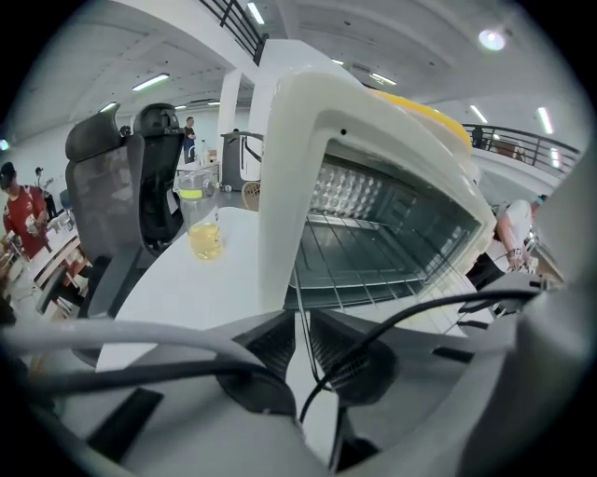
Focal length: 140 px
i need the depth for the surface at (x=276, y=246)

about 3.5in

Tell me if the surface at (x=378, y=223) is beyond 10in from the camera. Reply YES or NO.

YES

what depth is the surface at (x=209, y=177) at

about 7.5in

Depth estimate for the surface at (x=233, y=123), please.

about 86.0in

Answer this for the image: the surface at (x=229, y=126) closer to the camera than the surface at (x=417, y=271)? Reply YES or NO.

NO

